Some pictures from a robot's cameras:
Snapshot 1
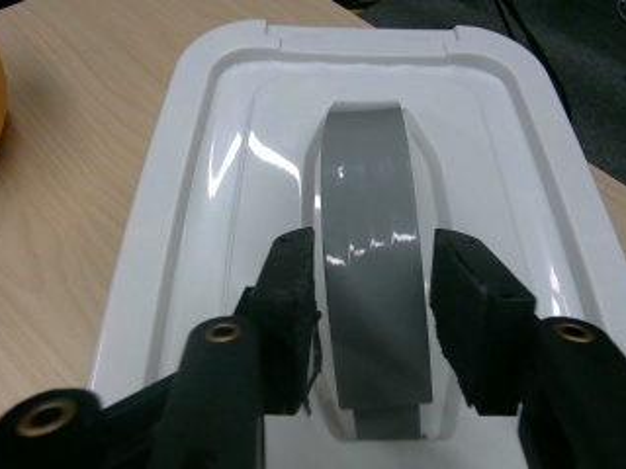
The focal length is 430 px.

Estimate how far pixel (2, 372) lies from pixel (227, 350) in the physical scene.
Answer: The distance is about 25.9 cm.
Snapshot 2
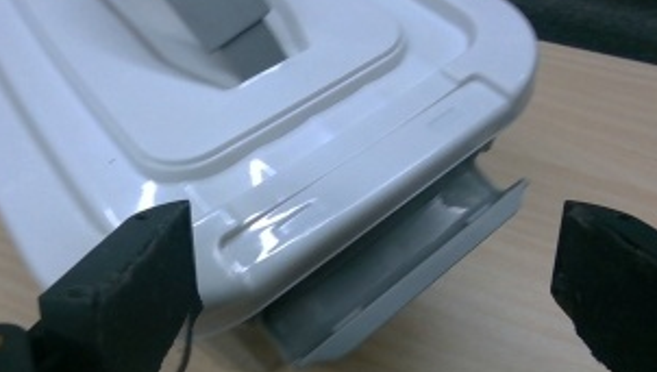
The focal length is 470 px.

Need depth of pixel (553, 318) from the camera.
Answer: Its depth is about 23.3 cm.
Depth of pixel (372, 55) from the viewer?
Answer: Pixel (372, 55) sits about 15.4 cm away.
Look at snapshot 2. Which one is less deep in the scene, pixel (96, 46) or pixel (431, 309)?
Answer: It looks like pixel (96, 46) is nearer.
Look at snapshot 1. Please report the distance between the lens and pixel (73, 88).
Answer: Approximately 37.0 cm.
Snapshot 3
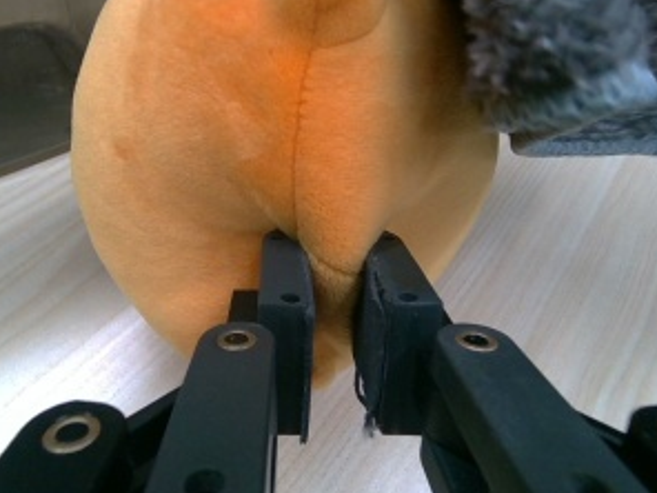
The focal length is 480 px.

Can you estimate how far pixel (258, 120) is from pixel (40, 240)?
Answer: About 13.3 cm, straight-line.
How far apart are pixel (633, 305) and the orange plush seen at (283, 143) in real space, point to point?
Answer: Best guess: 19.2 cm.
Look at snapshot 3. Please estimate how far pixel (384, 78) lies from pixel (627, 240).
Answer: ~20.8 cm
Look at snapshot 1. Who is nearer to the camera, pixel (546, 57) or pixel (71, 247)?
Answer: Pixel (71, 247) is in front.
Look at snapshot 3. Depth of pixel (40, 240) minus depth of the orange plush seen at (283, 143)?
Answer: Roughly 9.5 cm farther from the camera.
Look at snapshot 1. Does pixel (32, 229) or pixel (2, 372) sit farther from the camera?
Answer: Pixel (32, 229), it's more distant.
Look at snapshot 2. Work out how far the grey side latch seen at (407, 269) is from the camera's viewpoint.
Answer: About 14.3 cm from the camera.
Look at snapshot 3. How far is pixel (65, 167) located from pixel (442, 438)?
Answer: They're about 20.4 cm apart.
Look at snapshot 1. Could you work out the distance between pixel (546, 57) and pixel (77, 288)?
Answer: I get 156.7 cm.
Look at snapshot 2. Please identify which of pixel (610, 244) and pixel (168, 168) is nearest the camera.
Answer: Pixel (610, 244), it seems.
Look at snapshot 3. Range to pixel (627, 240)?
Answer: Roughly 24.1 cm.
